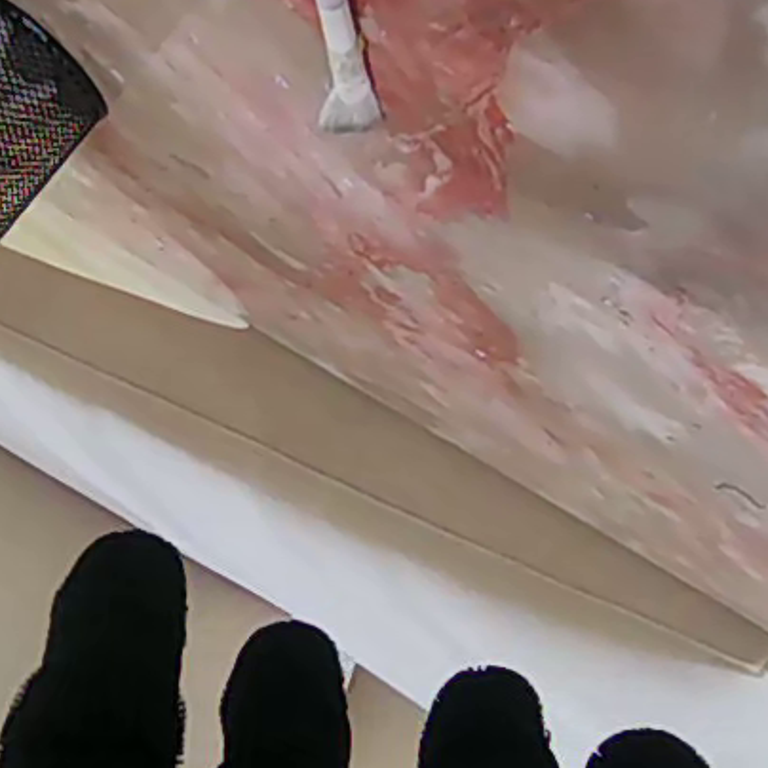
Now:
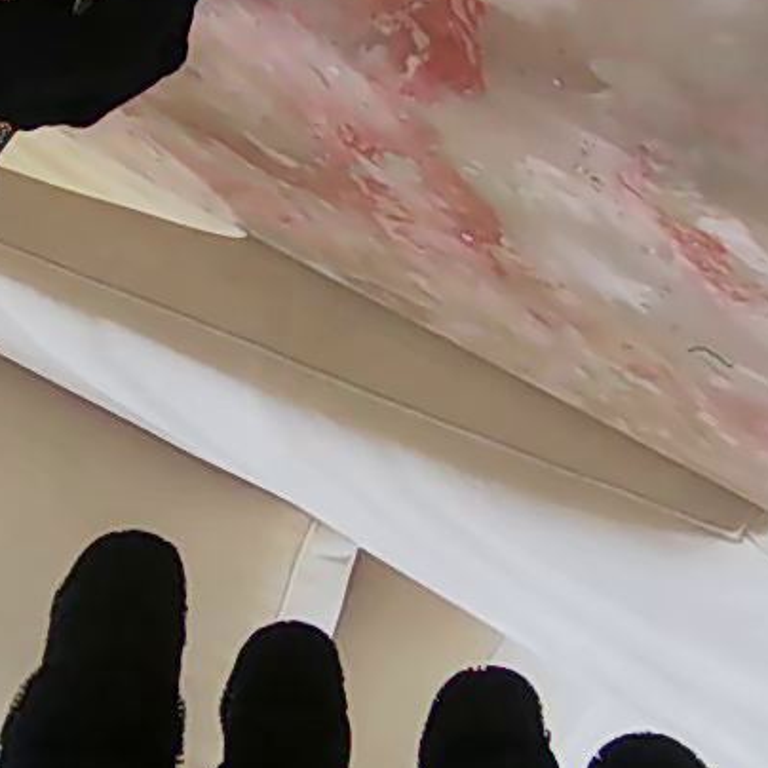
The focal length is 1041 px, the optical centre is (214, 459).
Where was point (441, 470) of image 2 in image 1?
[446, 585]
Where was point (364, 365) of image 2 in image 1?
[367, 470]
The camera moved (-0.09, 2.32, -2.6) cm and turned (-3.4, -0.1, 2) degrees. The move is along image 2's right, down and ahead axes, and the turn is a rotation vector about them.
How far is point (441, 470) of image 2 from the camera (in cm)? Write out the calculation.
In image 1: (446, 585)
Lens distortion: small
With the camera's turn undone = (446, 585) rotated by (3.4, 0.1, -2) degrees = (450, 515)
Parallax in y = 515 - 470 = 45 px
Pixels from centre = 515 - 459 = 56 px
Depth = (focal length · move down - pixels from centre · move ahead) / parallax = (1041 · 2.32 - 56 · (-2.6)) / 45 = (2415.12 - (-145.6)) / 45 = 2560.72 / 45 = 56.9 cm
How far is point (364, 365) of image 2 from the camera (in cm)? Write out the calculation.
In image 1: (367, 470)
Lens distortion: small
With the camera's turn undone = (367, 470) rotated by (3.4, 0.1, -2) degrees = (368, 403)
Parallax in y = 403 - 365 = 38 px
Pixels from centre = 403 - 459 = -56 px
Depth = (focal length · move down - pixels from centre · move ahead) / parallax = (1041 · 2.32 - (-56) · (-2.6)) / 38 = (2415.12 - 145.6) / 38 = 2269.52 / 38 = 59.7 cm
